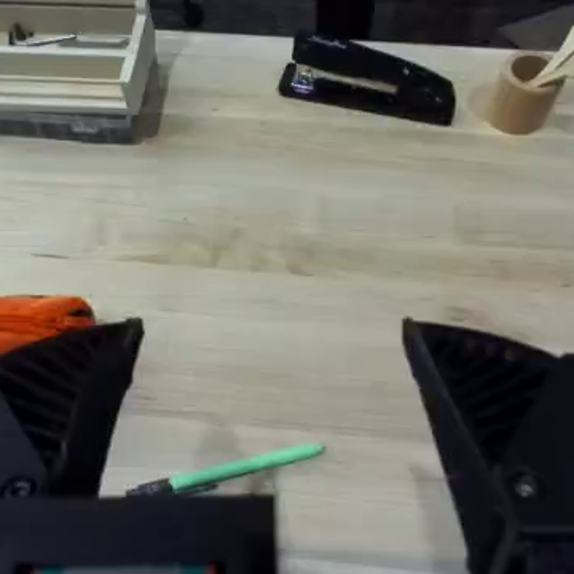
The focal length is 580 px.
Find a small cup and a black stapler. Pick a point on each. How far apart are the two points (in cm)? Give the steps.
Small cup: at (520, 109), depth ~ 57.0 cm
Black stapler: at (343, 74), depth ~ 59.3 cm
Gap in the image plane ~ 17.5 cm
Depth gap = 59.3 - 57.0 = 2.3 cm
Total distance = sqrt(gap in the image plane**2 + depth gap**2) = sqrt(17.5**2 + 2.3**2) = 17.7 cm
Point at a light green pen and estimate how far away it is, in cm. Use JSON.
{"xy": [193, 480], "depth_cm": 42.5}
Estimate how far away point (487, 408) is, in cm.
13.5
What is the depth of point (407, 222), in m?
0.545
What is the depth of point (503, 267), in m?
0.520
